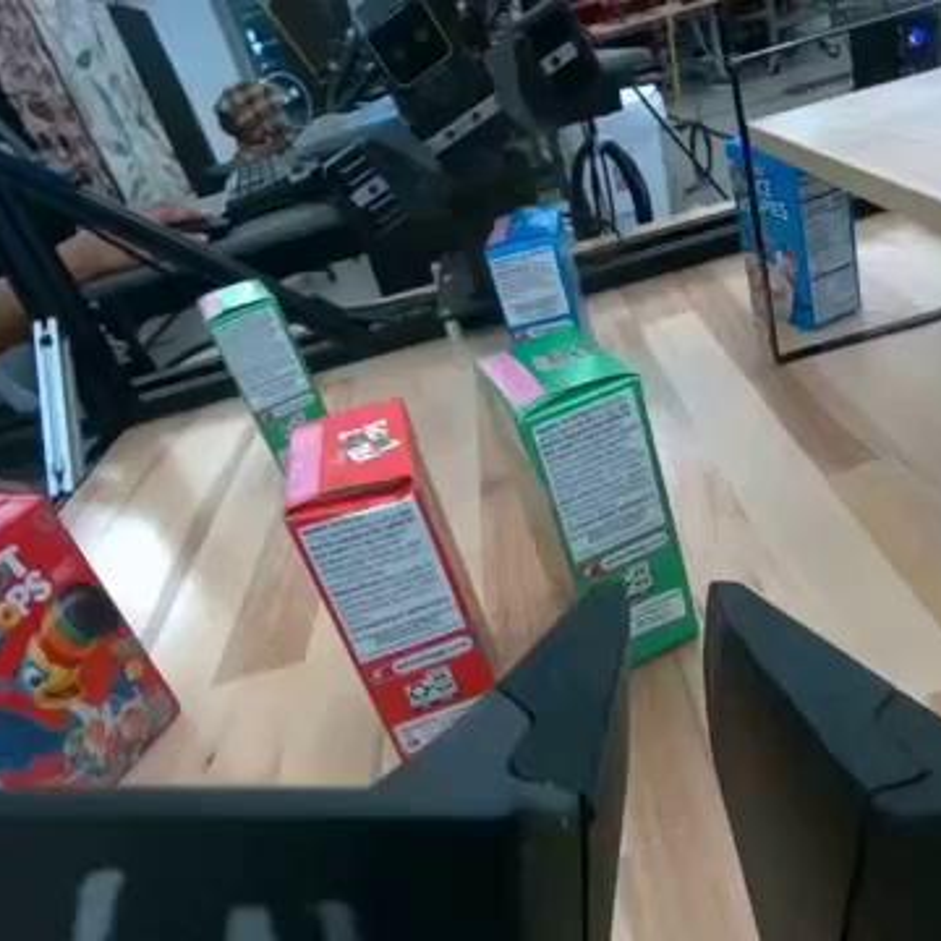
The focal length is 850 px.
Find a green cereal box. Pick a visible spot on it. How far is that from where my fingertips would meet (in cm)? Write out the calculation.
Where the fingertips would meet: at (667, 621), depth ≈ 10.9 cm
Green cereal box: at (239, 309), depth ≈ 51.0 cm
Ahead = object depth − fingertip depth = 51.0 − 10.9 = 40.1 cm
Right of the fingertips ≈ -22.0 cm
Down from the fingertips ≈ -12.0 cm
Distance = √(ahead² + right² + down²) = √(40.1² + (-22.0)² + (-12.0)²) = 47.3 cm
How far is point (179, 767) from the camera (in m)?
0.362
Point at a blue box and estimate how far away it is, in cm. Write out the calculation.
Location: (806, 210)
Opposite edges: (744, 238), (852, 220)
Apparent size = √((852 − 744)² + (238 − 220)²) = 109 px
True size ≈ 7.3 cm
Distance from the camera = focal length × true size / apparent size = 850 × 7.3 / 109 = 56.9 cm
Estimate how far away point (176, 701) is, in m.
0.388
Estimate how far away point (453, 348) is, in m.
0.740
